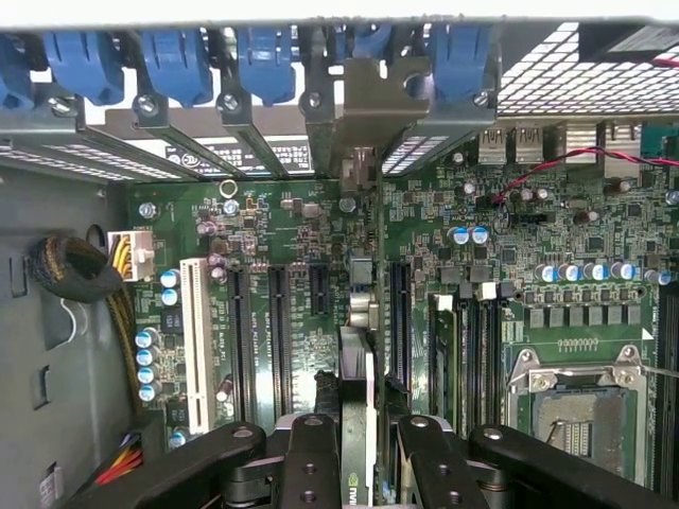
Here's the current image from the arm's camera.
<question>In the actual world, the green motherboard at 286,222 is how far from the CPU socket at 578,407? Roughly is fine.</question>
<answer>183 millimetres</answer>
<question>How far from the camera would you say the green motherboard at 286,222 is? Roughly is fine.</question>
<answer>211 millimetres</answer>
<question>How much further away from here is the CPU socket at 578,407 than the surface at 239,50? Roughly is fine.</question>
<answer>133 millimetres</answer>
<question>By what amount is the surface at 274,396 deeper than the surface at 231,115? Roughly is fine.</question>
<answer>114 millimetres</answer>
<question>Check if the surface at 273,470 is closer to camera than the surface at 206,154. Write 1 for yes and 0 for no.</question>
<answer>1</answer>
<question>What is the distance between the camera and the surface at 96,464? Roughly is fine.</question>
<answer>185 millimetres</answer>
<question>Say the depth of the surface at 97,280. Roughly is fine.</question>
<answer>161 millimetres</answer>
